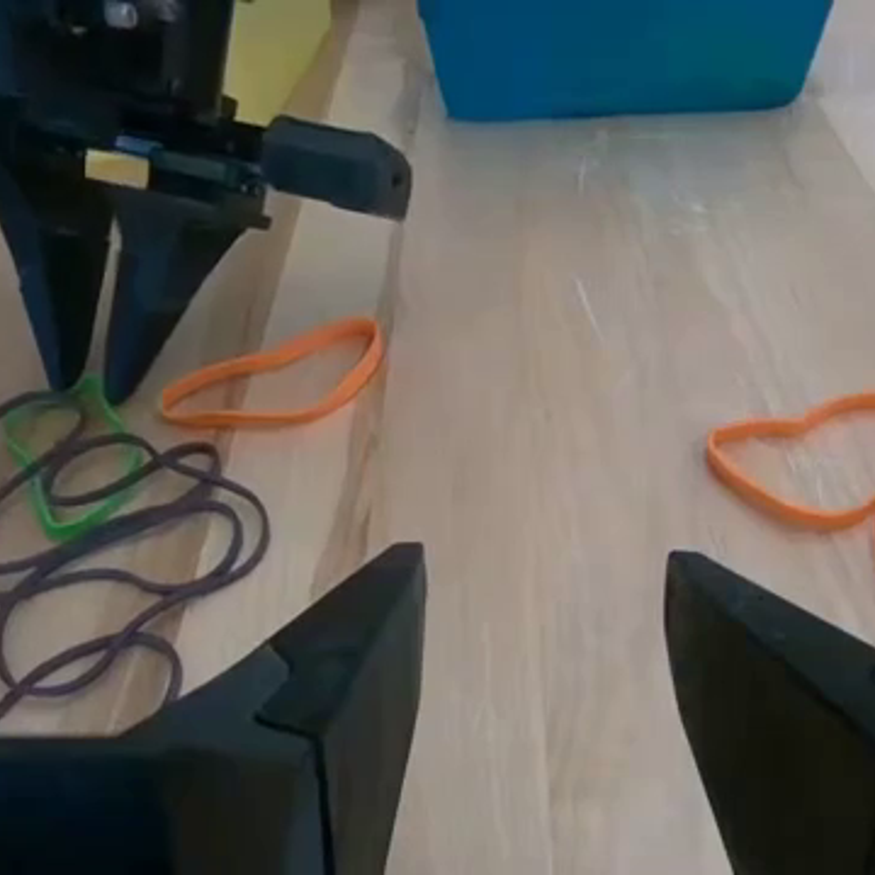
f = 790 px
gap fingertips the blue basket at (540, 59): 31 cm
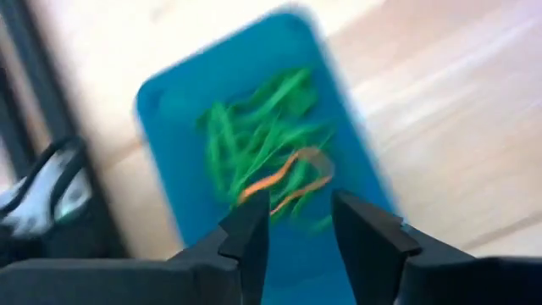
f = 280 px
gap fingertips the blue basket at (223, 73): 13 cm
